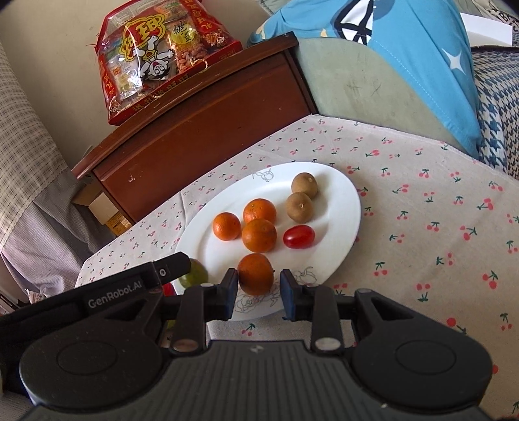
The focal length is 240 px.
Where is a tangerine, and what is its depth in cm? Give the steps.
Pixel: (255, 268)
Edges: (255, 253), (255, 295)
Apparent size = 295 - 253 = 42 px
Physical size ≈ 2.5 cm
Distance from the camera = focal length · physical size / apparent size = 240 · 2.5 / 42 = 14.3 cm
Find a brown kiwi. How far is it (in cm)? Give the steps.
Pixel: (300, 208)
Edges: (285, 207), (313, 207)
Apparent size = 313 - 285 = 28 px
Physical size ≈ 2.5 cm
Distance from the camera = focal length · physical size / apparent size = 240 · 2.5 / 28 = 21.4 cm
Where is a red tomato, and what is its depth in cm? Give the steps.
Pixel: (300, 235)
Edges: (283, 236), (314, 236)
Apparent size = 314 - 283 = 31 px
Physical size ≈ 2.6 cm
Distance from the camera = focal length · physical size / apparent size = 240 · 2.6 / 31 = 20.1 cm
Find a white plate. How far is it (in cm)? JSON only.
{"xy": [336, 221], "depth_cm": 19.8}
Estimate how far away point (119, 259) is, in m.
0.357
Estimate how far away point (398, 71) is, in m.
0.181
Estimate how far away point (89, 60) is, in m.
0.541
